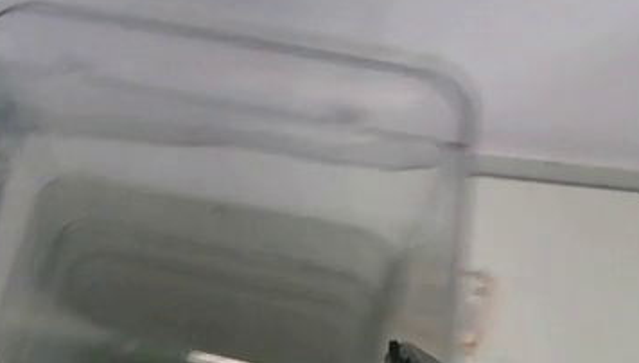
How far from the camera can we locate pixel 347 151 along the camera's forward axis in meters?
0.383

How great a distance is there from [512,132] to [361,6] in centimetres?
20.4

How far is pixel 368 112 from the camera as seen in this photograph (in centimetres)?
36.8

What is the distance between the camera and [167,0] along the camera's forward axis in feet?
2.013

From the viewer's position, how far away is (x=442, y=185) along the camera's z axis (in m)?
0.382

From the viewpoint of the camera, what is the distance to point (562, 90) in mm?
686

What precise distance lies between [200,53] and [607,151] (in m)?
0.487

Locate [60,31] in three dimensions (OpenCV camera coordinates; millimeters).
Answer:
(-128, -74, 373)

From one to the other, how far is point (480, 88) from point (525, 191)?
0.117 meters

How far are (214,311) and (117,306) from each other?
0.262 ft

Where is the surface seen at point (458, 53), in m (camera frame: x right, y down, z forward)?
(0.107, -0.100, 0.653)

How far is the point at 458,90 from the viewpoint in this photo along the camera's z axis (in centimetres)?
36.5

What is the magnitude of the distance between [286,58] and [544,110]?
0.392 meters

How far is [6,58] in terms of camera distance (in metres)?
0.376

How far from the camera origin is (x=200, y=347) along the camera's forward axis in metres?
0.597

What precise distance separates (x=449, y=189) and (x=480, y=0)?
10.77 inches

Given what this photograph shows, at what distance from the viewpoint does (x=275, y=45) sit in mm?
382

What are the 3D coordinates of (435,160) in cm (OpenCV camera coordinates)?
(5.2, -0.9, 37.4)
